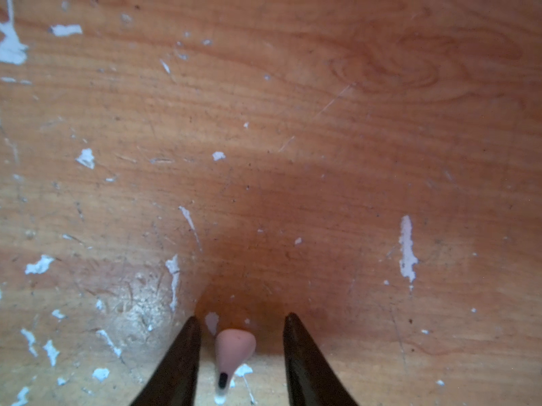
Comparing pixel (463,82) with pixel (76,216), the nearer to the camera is pixel (76,216).
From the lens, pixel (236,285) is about 9.8 centimeters away.
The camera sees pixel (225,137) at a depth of 8.8 centimeters.
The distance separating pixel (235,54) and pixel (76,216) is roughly 8.6 centimeters.
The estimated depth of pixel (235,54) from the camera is 8.5 centimeters.
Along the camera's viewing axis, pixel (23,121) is 7.3 centimeters out.
